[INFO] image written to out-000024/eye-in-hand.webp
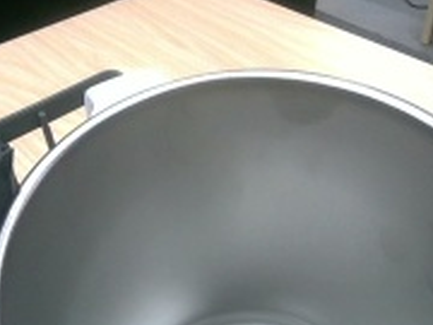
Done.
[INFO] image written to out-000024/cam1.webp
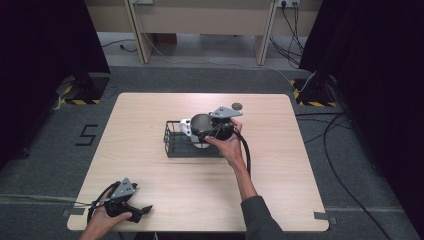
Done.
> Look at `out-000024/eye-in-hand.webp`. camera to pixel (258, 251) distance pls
11.0 cm
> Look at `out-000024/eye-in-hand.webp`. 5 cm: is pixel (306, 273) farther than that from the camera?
Yes
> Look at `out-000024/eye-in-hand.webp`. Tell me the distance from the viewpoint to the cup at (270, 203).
10.5 cm
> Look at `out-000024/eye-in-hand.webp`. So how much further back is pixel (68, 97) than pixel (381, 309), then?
10.5 cm
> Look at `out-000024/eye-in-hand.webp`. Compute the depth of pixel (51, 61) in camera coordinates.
42.9 cm
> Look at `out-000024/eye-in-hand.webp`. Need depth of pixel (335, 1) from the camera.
197.0 cm
